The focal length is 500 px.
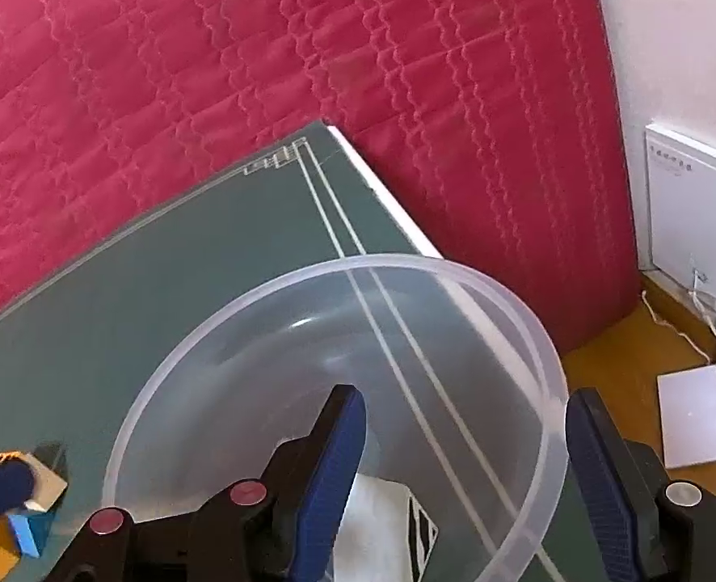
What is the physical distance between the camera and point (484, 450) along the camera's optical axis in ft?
0.618

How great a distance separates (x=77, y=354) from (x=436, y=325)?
0.340m

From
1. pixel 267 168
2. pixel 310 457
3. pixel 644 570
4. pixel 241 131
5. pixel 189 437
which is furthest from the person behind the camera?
pixel 241 131

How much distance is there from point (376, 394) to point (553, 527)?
106mm

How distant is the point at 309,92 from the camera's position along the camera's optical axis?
625 millimetres

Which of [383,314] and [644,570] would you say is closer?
[644,570]

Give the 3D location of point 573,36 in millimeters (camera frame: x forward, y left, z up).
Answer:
(656, -323, 402)

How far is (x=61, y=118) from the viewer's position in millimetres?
546

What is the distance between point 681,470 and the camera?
708 mm

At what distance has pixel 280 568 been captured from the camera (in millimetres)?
69

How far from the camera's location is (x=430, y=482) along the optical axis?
0.617 feet

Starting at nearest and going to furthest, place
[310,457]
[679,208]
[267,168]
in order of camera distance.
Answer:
1. [310,457]
2. [267,168]
3. [679,208]

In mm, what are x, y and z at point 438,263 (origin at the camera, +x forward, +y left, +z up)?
(243, -39, 14)

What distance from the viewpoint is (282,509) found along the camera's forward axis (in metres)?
0.079

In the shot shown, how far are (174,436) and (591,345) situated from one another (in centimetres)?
97.0

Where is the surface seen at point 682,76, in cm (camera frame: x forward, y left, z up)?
(57.1, -46.5, 32.0)

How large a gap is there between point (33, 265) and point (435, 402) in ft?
2.145

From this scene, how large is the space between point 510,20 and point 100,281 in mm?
642

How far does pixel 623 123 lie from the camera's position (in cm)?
76.1

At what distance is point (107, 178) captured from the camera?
598 millimetres

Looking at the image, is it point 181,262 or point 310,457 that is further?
point 181,262

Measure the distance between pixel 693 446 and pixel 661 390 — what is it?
146 millimetres

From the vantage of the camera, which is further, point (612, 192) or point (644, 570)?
point (612, 192)
